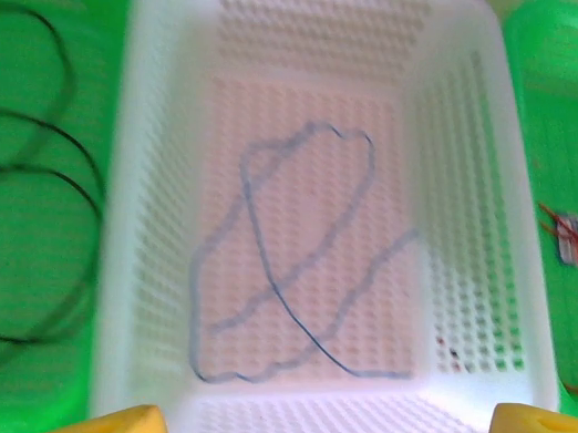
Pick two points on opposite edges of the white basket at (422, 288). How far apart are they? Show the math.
Physical size ≈ 26.6 cm
Opposite edges: (106, 244), (536, 244)
Size in pixels = 536 − 106 = 430 px
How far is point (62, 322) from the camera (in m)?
0.297
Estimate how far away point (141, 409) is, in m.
0.087
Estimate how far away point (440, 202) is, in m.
0.365
